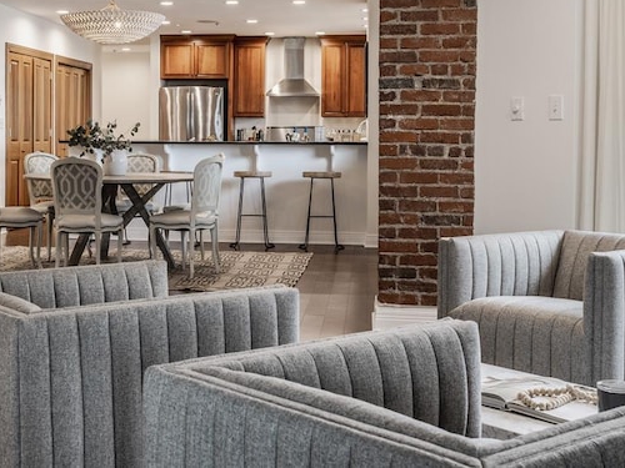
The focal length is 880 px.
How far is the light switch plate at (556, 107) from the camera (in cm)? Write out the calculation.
Opposite edges: (556, 94), (556, 121)
Physical size ≈ 13.3 cm
Apparent size = 121 - 94 = 27 px
Distance from the camera = focal length * physical size / apparent size = 880 * 13.3 / 27 = 433.5 cm
